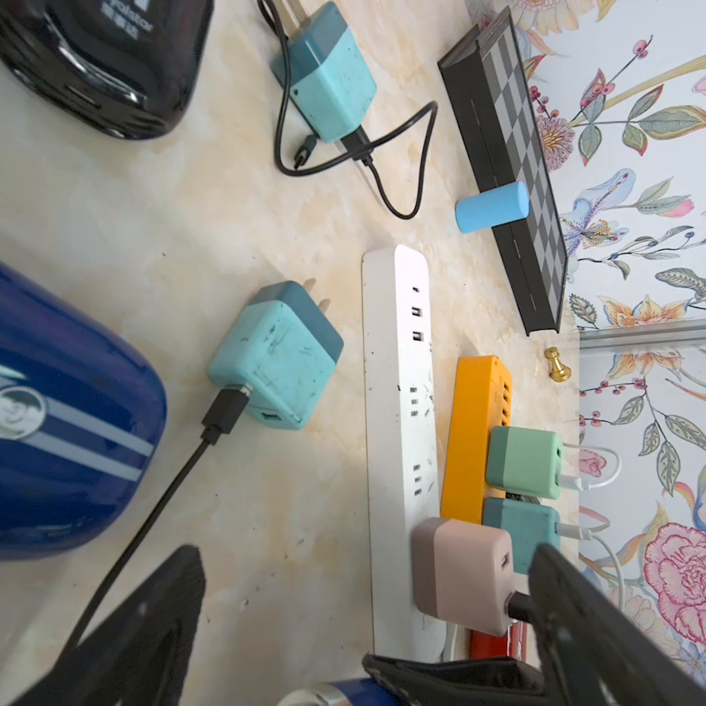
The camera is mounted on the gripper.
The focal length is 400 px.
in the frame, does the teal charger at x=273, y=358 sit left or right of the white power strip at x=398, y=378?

left

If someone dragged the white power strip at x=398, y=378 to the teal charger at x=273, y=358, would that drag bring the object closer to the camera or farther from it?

closer

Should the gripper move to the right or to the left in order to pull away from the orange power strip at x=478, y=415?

left

